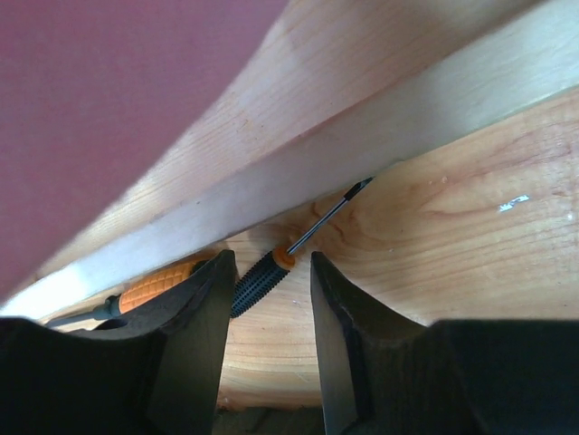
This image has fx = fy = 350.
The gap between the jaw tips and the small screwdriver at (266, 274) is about 0.7 centimeters.
